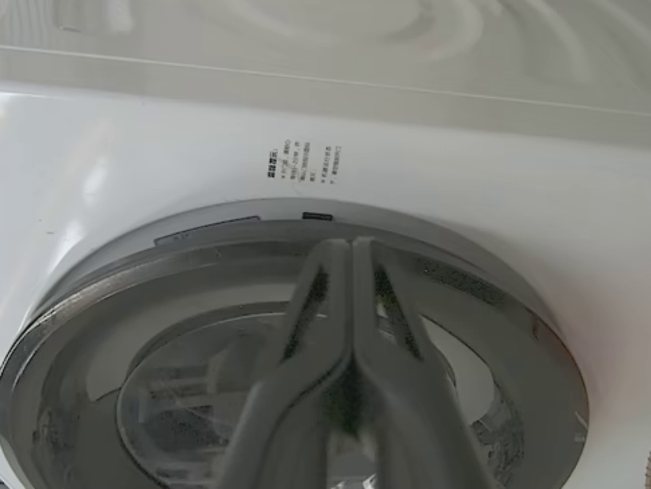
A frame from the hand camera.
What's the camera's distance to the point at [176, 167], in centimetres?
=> 42.5 cm
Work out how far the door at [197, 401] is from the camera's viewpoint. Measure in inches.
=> 24.2 in
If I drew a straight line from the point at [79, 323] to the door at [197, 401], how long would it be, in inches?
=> 7.2 in
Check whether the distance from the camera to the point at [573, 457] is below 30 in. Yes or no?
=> yes
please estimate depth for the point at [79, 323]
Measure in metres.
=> 0.461 m
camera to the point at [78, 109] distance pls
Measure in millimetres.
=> 398 mm
